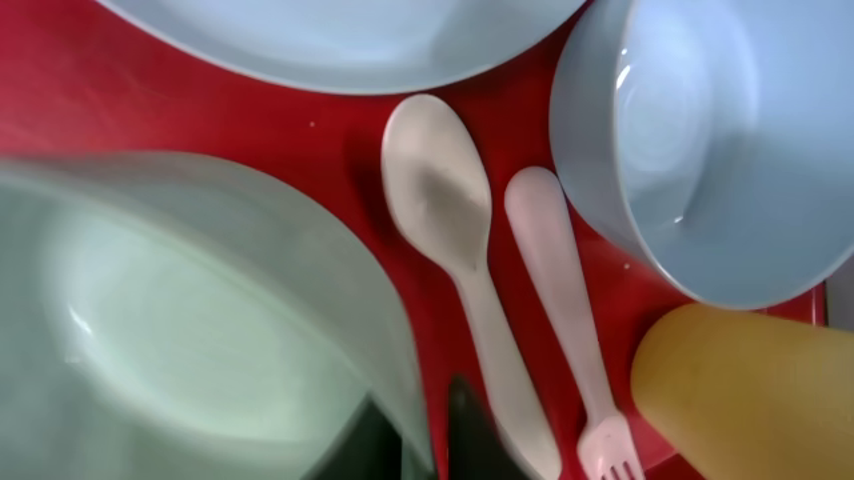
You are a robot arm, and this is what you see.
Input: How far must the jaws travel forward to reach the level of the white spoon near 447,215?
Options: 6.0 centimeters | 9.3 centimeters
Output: 6.0 centimeters
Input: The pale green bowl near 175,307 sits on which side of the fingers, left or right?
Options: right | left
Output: left
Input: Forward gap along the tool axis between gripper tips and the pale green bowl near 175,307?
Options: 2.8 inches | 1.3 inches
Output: 1.3 inches
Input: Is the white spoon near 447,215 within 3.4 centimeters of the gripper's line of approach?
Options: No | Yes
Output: Yes
